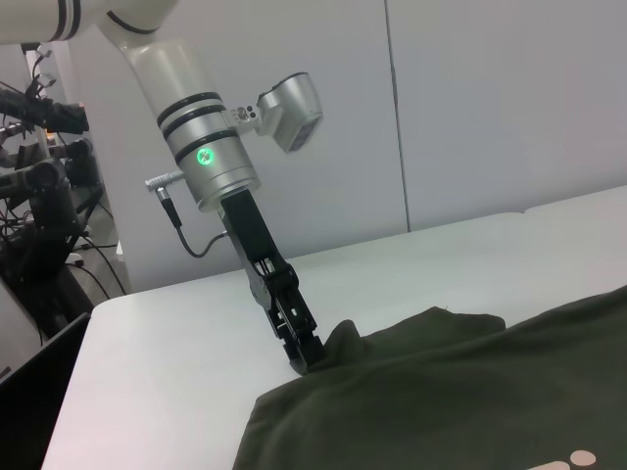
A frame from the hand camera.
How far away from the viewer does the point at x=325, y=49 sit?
Estimated at 0.783 metres.

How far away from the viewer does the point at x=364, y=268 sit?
Estimated at 0.734 metres.

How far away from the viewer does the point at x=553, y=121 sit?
Estimated at 0.868 metres.

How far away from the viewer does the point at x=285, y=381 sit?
Estimated at 0.506 metres.

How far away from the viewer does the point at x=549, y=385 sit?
Estimated at 0.428 metres.

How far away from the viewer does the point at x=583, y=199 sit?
Estimated at 0.872 metres.

